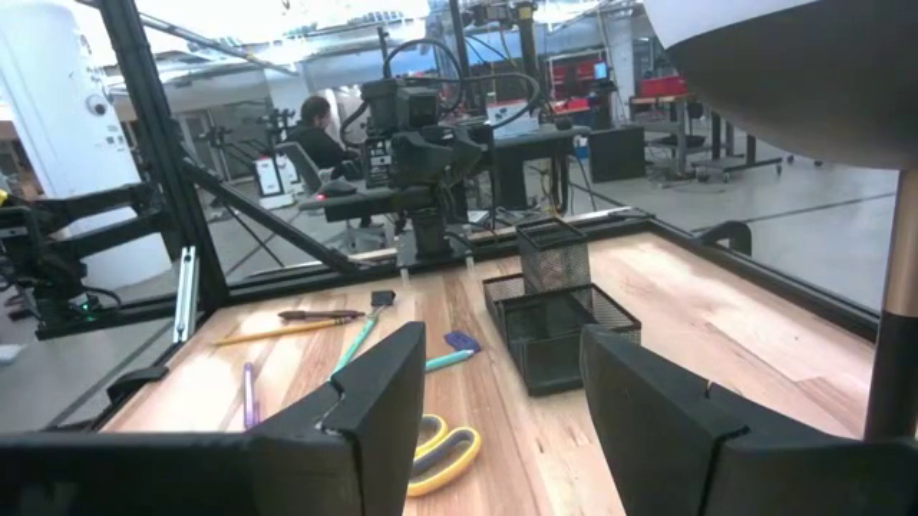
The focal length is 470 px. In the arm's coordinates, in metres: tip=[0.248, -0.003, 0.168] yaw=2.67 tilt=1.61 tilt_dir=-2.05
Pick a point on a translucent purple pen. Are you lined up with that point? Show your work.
Translucent purple pen: at (250, 406)
Where the gripper would land if lowered vertically: below the image
Error right in the image ≈ -0.241 m
Error up in the image ≈ 0.290 m
Image right, in the arm's axes = (cos(yaw), sin(yaw)) = (cos(2.67), sin(2.67)) = (-0.891, 0.454)
Image up, in the arm's axes = (-sin(yaw), cos(yaw)) = (-0.454, -0.891)
Move = error right × image right + error up × image up = -0.241 × (-0.891, 0.454) + 0.290 × (-0.454, -0.891) = (0.083, -0.368) m
Target = tip + move = (0.248, -0.003) + (0.083, -0.368) = (0.331, -0.371) m
Length of the move = √(0.083² + (-0.368)²) = 0.377 m
Lined up (within 0.02 m)? 0.377 ≥ 0.02, so no
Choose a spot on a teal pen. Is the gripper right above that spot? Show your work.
Teal pen: at (456, 357)
Where the gripper would land if lowered vertically: below the image
Error right in the image ≈ -0.035 m
Error up in the image ≈ 0.328 m
Image right, in the arm's axes = (cos(yaw), sin(yaw)) = (cos(2.67), sin(2.67)) = (-0.891, 0.454)
Image up, in the arm's axes = (-sin(yaw), cos(yaw)) = (-0.454, -0.891)
Move = error right × image right + error up × image up = -0.035 × (-0.891, 0.454) + 0.328 × (-0.454, -0.891) = (-0.118, -0.308) m
Target = tip + move = (0.248, -0.003) + (-0.118, -0.308) = (0.130, -0.311) m
Length of the move = √((-0.118)² + (-0.308)²) = 0.330 m
Lined up (within 0.02 m)? 0.330 ≥ 0.02, so no
